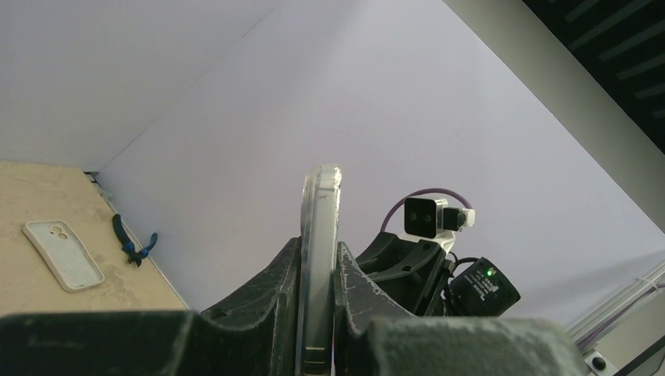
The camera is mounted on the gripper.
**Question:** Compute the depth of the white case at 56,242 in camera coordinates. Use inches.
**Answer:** 24in

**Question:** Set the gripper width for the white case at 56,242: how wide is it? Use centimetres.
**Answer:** 8cm

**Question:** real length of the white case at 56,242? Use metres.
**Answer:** 0.15m

